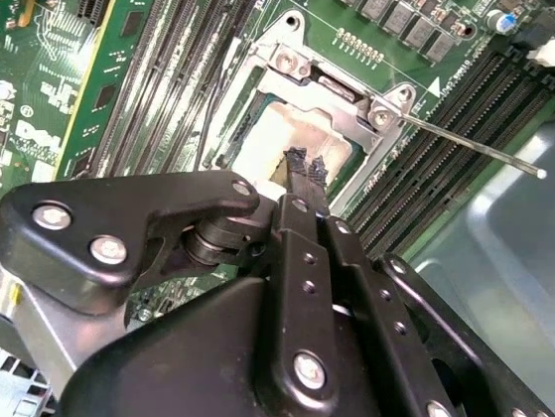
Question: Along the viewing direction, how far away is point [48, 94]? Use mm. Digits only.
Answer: 163

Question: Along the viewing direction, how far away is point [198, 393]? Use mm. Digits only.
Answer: 57

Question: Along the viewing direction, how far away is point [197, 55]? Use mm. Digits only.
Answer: 155

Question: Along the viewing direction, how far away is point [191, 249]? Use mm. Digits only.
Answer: 108

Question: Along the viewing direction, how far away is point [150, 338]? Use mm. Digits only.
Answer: 62

